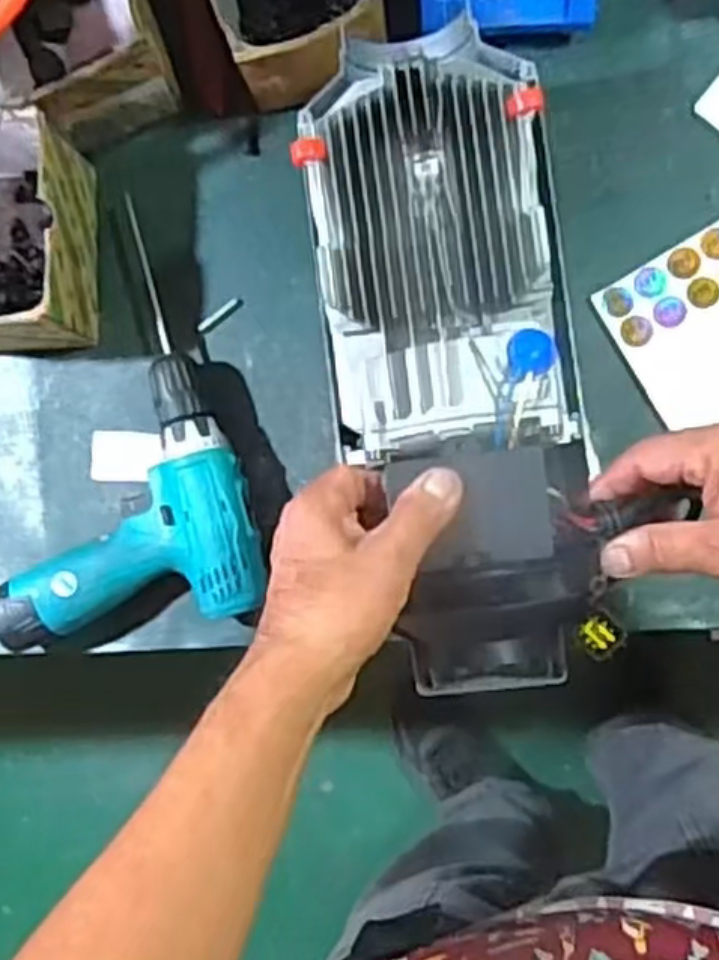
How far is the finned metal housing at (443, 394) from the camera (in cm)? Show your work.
Edges: (404, 40), (495, 692)
True size: about 35.1 cm
Size in the image = sqrt((495 - 404)^2 + (692 - 40)^2) = 658 px
Focal length: about 980 px
Distance from the camera = focal length * true size / size in the image = 980 * 35.1 / 658 = 52.3 cm
